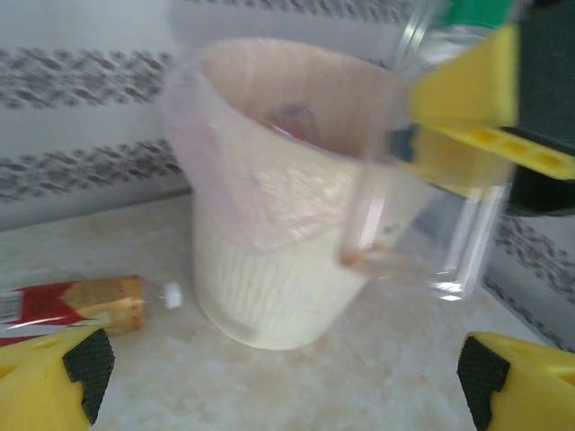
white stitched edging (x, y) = not visible
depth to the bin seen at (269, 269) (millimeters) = 328
